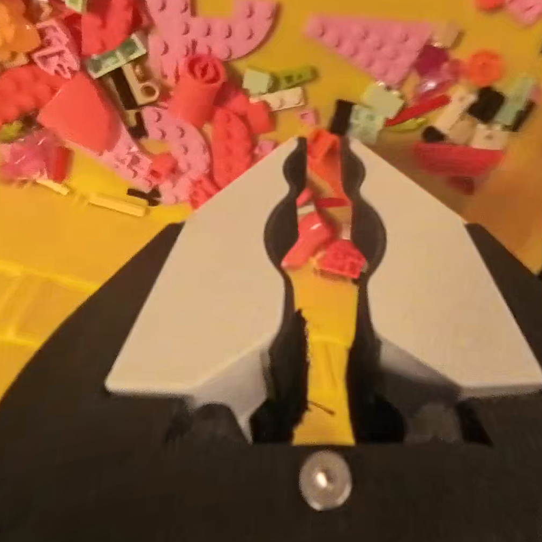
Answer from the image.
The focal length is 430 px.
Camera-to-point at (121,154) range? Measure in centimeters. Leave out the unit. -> 18.8
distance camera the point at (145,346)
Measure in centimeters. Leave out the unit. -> 7.6
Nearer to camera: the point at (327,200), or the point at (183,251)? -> point at (183,251)
